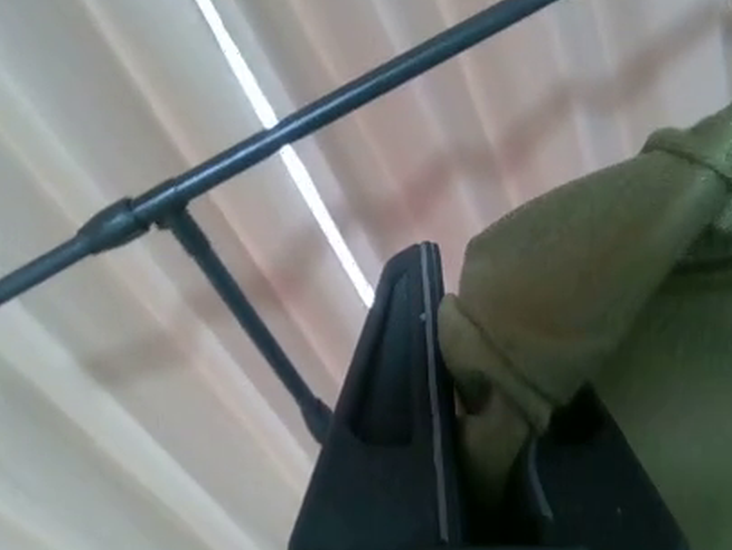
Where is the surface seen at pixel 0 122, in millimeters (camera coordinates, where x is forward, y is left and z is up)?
(688, 401, 168)

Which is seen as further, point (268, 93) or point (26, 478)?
point (26, 478)

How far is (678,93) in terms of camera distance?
2.794 ft

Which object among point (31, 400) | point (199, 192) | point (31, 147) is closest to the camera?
point (199, 192)

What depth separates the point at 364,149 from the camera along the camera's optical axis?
79.7 centimetres

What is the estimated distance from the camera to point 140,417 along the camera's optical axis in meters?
0.905

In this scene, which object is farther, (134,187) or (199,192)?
(134,187)

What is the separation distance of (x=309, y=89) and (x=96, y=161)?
26.5cm

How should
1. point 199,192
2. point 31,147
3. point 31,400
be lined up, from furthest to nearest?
point 31,400
point 31,147
point 199,192

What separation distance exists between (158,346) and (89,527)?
1.220 ft

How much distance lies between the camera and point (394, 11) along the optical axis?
714 mm

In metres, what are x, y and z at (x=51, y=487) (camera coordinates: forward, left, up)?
(0.936, 0.482, -0.327)

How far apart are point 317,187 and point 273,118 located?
0.103 metres

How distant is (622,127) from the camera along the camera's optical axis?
86.4 cm

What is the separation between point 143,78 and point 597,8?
1.895ft

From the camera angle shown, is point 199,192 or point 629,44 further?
point 629,44

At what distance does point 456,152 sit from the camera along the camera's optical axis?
32.02 inches

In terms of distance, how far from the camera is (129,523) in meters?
1.012

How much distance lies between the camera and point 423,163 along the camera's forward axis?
32.14 inches

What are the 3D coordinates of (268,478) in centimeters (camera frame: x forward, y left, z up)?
(104.8, 17.1, -35.7)

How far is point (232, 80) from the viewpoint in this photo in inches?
28.24

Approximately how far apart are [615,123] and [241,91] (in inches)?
20.81
